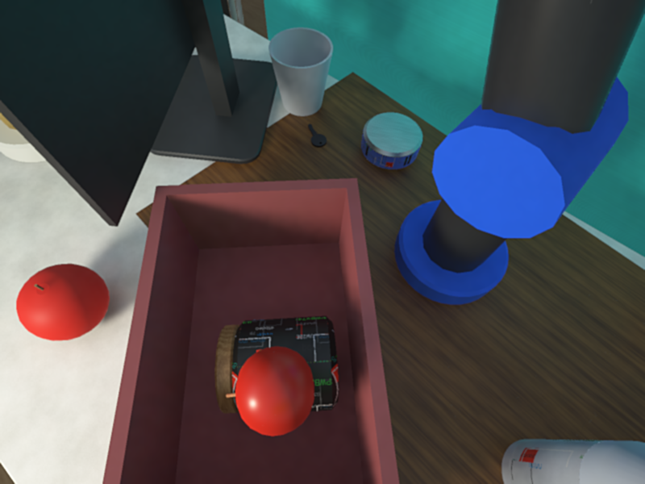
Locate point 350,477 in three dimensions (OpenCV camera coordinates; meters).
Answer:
(0.027, 0.225, 0.349)

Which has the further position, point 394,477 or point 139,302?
point 139,302

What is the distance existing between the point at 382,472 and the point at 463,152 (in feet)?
0.766

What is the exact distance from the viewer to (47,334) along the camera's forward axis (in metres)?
0.359

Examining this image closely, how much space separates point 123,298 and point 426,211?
380mm

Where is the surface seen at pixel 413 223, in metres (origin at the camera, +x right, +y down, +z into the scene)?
(0.111, -0.022, 0.447)

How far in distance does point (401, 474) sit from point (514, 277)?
263 mm

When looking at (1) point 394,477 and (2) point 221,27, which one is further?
(2) point 221,27

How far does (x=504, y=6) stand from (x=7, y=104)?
296 mm

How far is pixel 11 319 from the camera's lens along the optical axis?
41.5cm

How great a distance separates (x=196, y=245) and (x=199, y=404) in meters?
0.180

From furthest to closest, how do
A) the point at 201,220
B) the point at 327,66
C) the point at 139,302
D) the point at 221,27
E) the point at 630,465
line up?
1. the point at 327,66
2. the point at 221,27
3. the point at 201,220
4. the point at 139,302
5. the point at 630,465

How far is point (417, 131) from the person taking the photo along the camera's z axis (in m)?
0.519

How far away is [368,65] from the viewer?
2.663 ft

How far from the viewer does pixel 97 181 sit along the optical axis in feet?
0.998

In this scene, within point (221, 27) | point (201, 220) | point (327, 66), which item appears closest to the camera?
point (201, 220)

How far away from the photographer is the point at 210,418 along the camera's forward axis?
370mm

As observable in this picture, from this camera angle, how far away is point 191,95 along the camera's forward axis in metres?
0.577

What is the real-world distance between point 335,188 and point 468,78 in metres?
0.478

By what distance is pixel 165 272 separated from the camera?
1.128 feet

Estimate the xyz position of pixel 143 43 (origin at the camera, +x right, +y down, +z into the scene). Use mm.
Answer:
(-171, -190, 349)

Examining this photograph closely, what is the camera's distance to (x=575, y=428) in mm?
377
